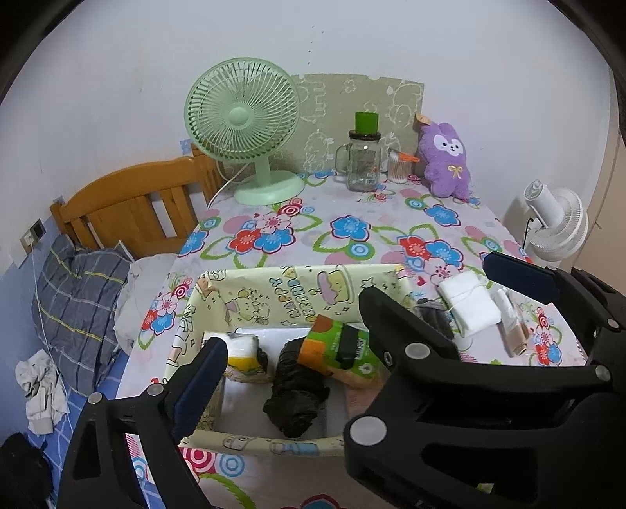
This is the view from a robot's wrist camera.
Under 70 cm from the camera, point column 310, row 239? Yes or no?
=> Yes
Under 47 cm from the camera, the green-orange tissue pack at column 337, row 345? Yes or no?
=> Yes
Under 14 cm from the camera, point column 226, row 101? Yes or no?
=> No
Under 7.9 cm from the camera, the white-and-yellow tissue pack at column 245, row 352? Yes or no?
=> No
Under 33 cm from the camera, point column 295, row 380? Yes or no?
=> Yes
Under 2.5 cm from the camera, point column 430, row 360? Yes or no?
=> No
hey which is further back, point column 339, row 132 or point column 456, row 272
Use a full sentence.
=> Of point column 339, row 132 and point column 456, row 272, the one with the larger depth is point column 339, row 132.
